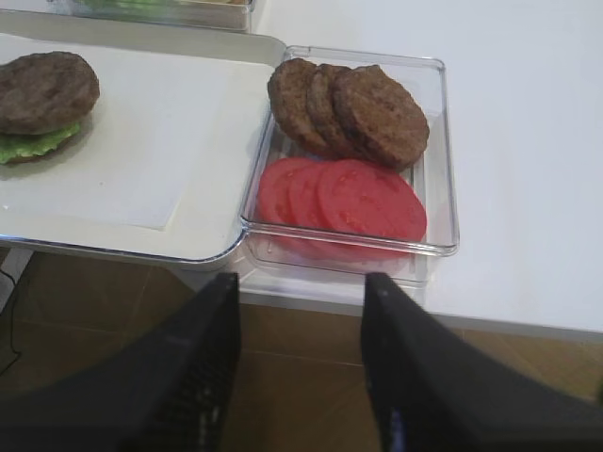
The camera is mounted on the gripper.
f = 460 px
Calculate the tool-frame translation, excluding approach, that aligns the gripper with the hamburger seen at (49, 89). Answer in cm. Left 18.8 cm and up 3.1 cm.
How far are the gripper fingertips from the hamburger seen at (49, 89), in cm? ~32.1 cm.
